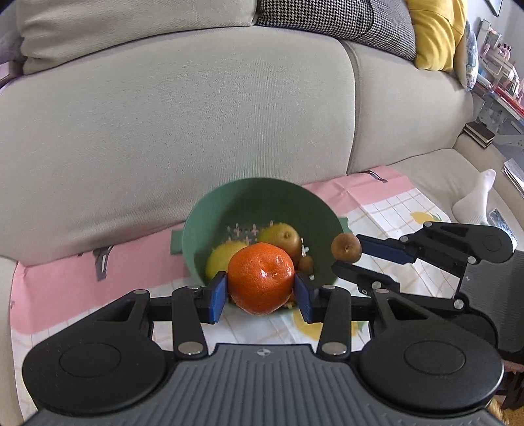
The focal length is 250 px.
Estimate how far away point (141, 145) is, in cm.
30.3
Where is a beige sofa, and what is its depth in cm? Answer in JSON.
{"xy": [163, 114], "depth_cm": 29.9}
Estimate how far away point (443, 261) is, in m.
0.143
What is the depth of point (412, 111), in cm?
54.4
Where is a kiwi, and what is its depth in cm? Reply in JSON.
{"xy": [345, 247], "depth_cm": 18.4}
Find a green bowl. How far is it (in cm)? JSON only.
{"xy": [229, 209], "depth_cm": 35.0}
